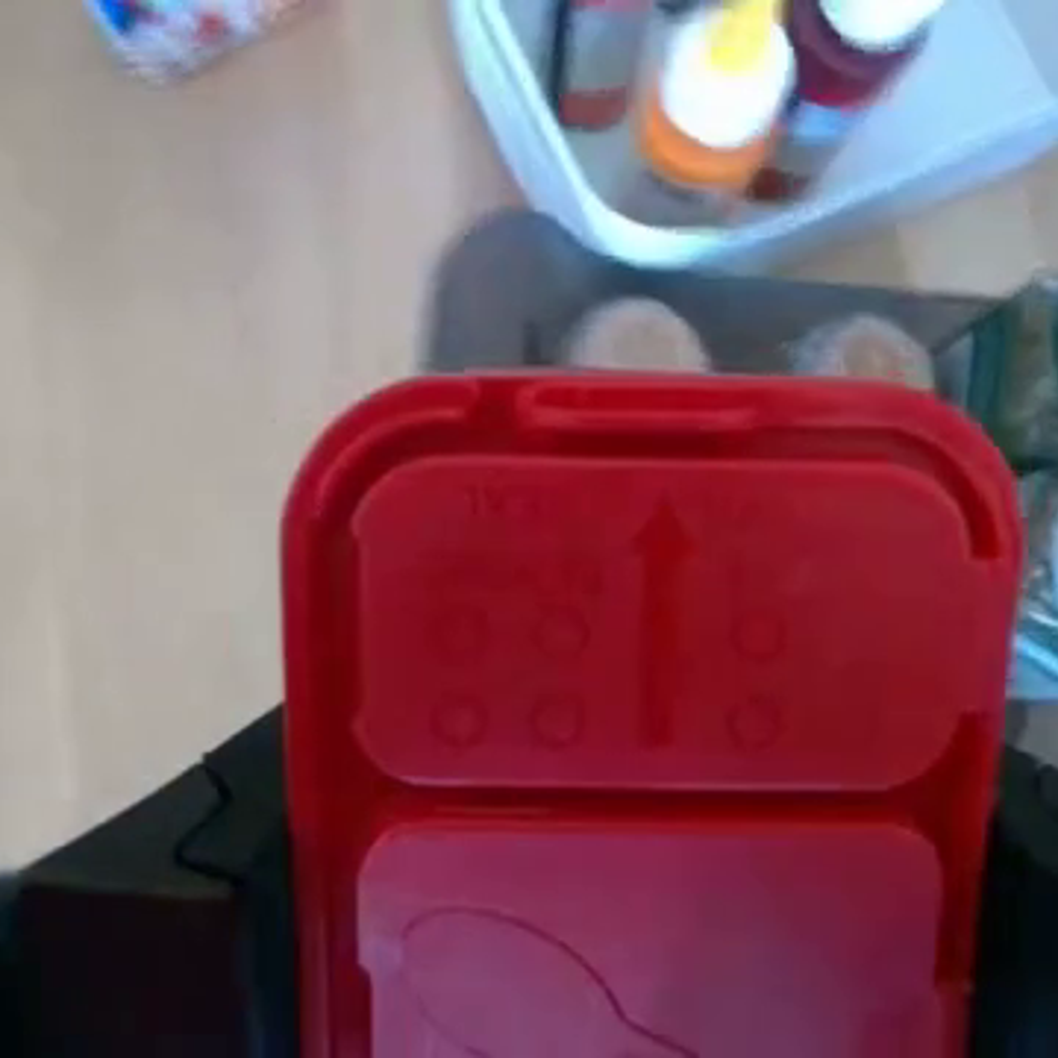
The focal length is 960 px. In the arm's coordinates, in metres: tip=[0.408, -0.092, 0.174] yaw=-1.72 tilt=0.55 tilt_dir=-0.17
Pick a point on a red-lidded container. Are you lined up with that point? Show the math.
Red-lidded container: at (650, 583)
Spot straight below the gripper: (597, 686)
Gap right in the picture ≈ -0.001 m
Gap up in the picture ≈ 0.006 m
Picture right, in the arm's axes = (cos(yaw), sin(yaw)) = (cos(-1.72), sin(-1.72)) = (-0.149, -0.989)
Picture up, in the arm's axes = (-sin(yaw), cos(yaw)) = (0.989, -0.149)
Move = gap right × picture right + gap up × picture up = -0.001 × (-0.149, -0.989) + 0.006 × (0.989, -0.149) = (0.006, 0.000) m
Target = tip + move = (0.408, -0.092) + (0.006, 0.000) = (0.414, -0.092) m
Length of the move = √(0.006² + 0.000²) = 0.006 m
Lined up (within 0.02 m)? 0.006 < 0.02, so yes
